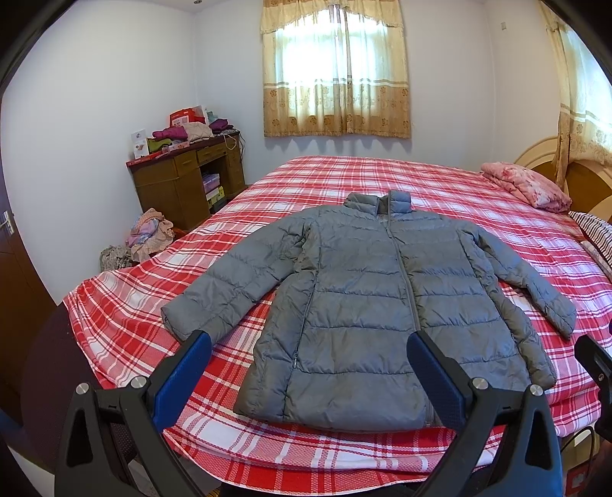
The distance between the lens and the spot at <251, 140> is 239.1 cm.
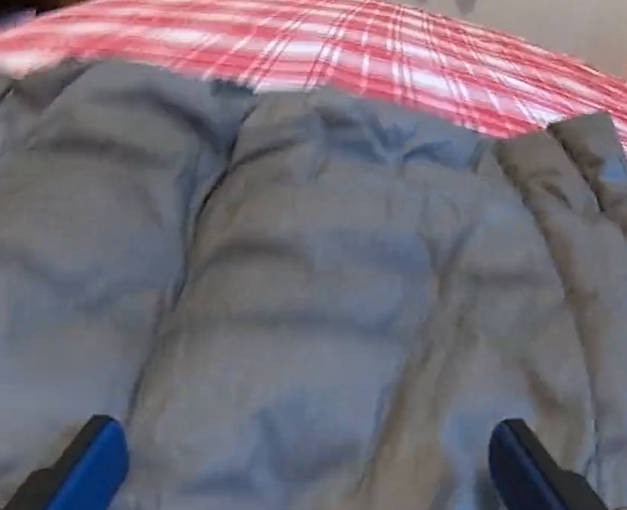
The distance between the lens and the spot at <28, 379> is 11.6 cm.
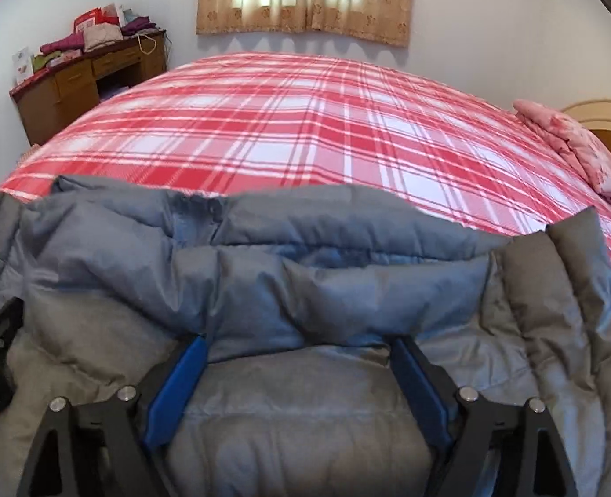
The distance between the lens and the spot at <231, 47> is 158.9 cm.
